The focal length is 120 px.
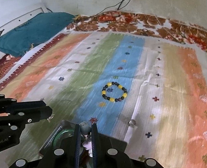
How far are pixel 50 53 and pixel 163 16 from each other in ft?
2.770

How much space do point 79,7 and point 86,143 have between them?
117.8 centimetres

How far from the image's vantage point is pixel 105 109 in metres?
0.330

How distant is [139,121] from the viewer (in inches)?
11.44

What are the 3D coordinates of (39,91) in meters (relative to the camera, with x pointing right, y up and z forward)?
(-0.224, -0.023, 0.397)

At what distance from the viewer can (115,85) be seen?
0.394 metres

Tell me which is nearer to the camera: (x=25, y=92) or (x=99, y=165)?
(x=99, y=165)

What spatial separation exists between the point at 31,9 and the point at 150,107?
1.312 metres

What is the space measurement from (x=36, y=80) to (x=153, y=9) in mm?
925

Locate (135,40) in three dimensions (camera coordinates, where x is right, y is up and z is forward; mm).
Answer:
(176, 235, 631)

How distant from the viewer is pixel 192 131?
24.9 centimetres

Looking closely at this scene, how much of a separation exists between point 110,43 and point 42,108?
1.809ft

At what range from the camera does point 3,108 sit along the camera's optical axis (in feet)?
0.398

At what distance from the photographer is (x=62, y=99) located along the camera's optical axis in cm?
36.4

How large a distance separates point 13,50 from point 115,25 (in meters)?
0.735

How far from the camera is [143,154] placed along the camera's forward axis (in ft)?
0.737

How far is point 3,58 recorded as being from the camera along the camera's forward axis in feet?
2.228

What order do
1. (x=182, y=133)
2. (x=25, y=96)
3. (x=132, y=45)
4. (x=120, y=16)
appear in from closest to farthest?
(x=182, y=133) → (x=25, y=96) → (x=132, y=45) → (x=120, y=16)

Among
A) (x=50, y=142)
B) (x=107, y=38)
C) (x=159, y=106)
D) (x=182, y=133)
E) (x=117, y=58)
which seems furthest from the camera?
(x=107, y=38)

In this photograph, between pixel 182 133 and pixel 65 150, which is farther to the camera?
pixel 182 133

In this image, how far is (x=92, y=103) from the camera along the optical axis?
34.7cm

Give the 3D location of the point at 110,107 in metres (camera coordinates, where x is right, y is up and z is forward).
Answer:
(0.020, -0.064, 0.332)

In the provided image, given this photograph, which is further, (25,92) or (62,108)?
(25,92)
